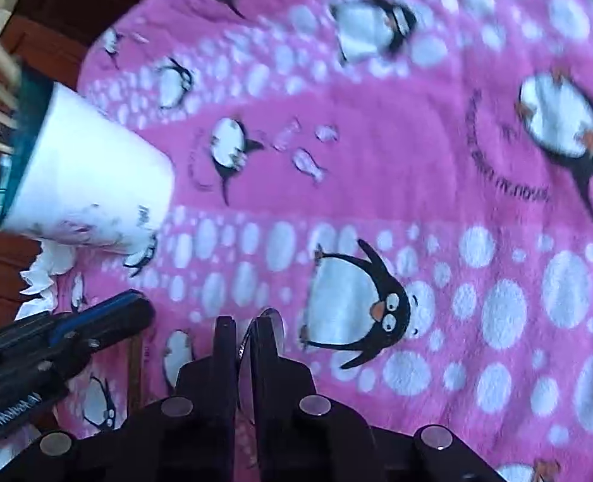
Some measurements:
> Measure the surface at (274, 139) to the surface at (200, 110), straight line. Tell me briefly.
0.095 meters
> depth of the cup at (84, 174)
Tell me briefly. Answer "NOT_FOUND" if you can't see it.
0.218 meters or so.
